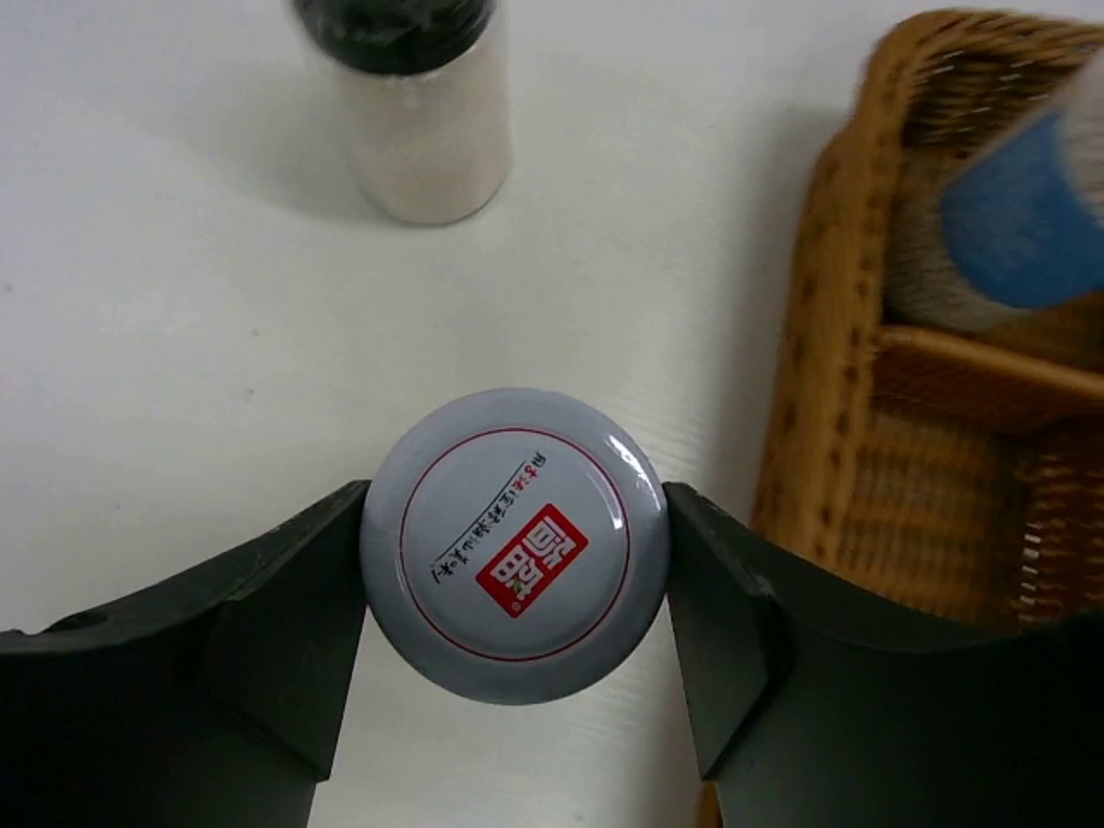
1. Depth estimate for the table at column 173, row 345, please. Measure in millimetres.
257 mm.
2. What's the grasp width for the white-lidded jar at column 514, row 518 in millimetres?
60 mm.
3. Let me know the depth of the black-capped jar at column 414, row 87. Measure in millimetres.
187 mm.
4. Compute the depth of the white-lidded jar at column 514, row 518 in camera coordinates. Measure in millimetres.
127 mm.
